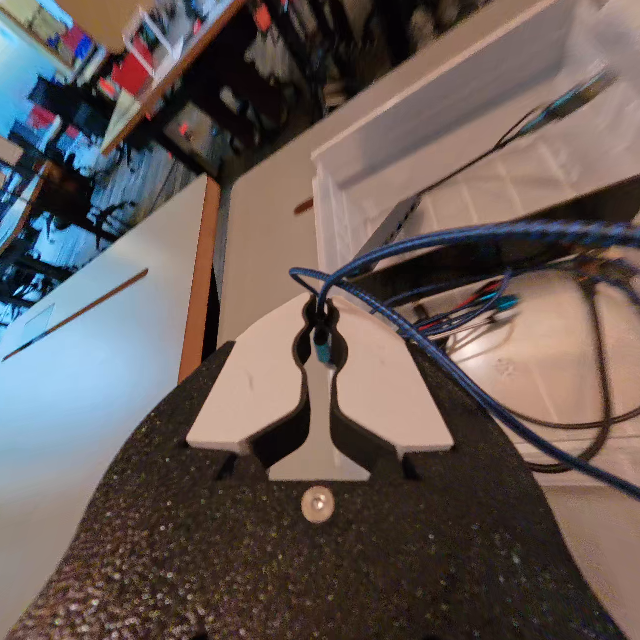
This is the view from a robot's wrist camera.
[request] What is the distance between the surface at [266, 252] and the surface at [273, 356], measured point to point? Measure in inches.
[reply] 14.3
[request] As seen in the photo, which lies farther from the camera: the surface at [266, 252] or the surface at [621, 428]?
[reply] surface at [266, 252]
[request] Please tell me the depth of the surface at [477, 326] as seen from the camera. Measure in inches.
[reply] 9.2
